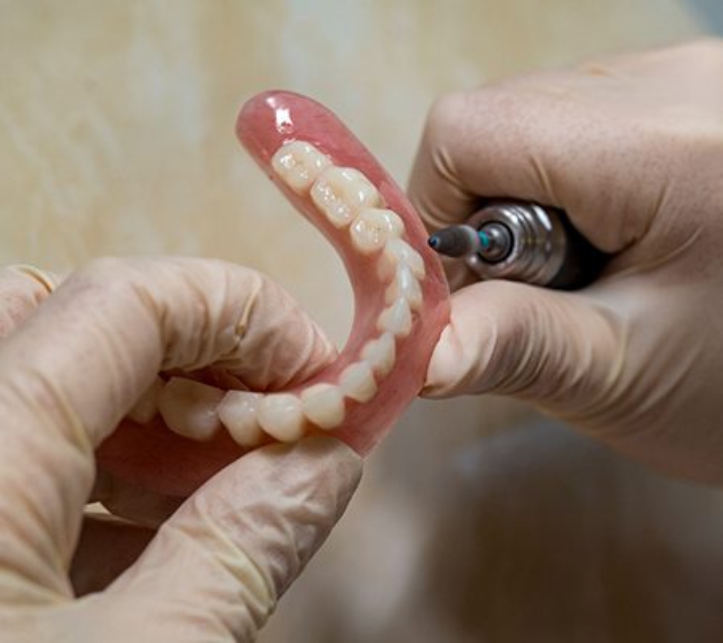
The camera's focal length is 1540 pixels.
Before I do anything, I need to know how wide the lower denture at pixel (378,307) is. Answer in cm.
around 6.2 cm
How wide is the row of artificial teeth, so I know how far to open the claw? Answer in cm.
around 4.4 cm
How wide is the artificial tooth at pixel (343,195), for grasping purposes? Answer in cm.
around 1.0 cm
